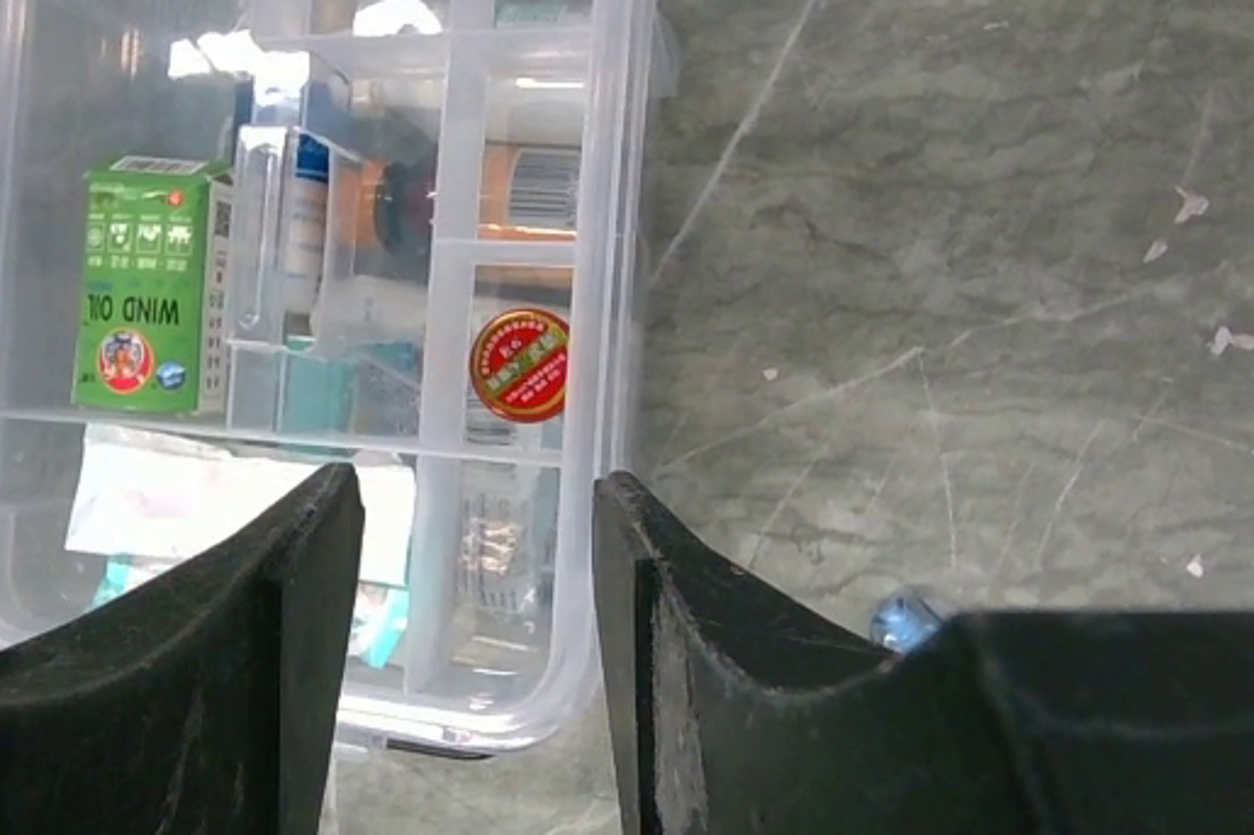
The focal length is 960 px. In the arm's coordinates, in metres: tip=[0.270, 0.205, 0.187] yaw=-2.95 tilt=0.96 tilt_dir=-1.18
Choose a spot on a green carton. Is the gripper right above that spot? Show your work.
Green carton: at (157, 239)
Going straight down, the gripper lands at: (565, 466)
Offset right in the picture ≈ -0.097 m
Offset up in the picture ≈ 0.051 m
Picture right, in the arm's axes = (cos(yaw), sin(yaw)) = (cos(-2.95), sin(-2.95)) = (-0.982, -0.190)
Picture up, in the arm's axes = (-sin(yaw), cos(yaw)) = (0.190, -0.982)
Move = offset right × picture right + offset up × picture up = -0.097 × (-0.982, -0.190) + 0.051 × (0.190, -0.982) = (0.105, -0.032) m
Goal = tip + move = (0.270, 0.205) + (0.105, -0.032) = (0.375, 0.173) m
Distance to move = √(0.105² + (-0.032)²) = 0.110 m
Lined up (within 0.02 m)? 0.110 ≥ 0.02, so no
